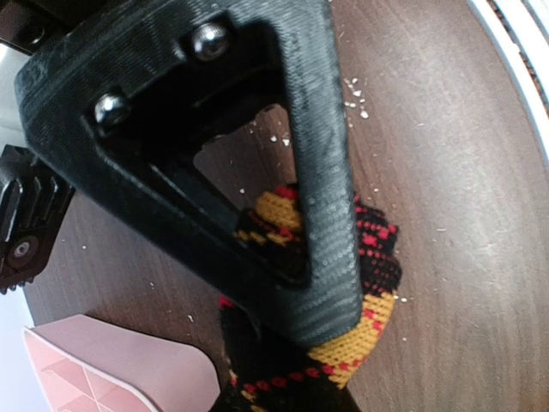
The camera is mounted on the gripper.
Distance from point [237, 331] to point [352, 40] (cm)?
18.3 cm

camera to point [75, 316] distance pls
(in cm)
26.7 cm

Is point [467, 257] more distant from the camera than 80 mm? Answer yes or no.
yes

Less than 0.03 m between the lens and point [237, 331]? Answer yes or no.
no

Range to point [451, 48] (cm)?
14.3 cm

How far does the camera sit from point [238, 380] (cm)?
6.2 cm

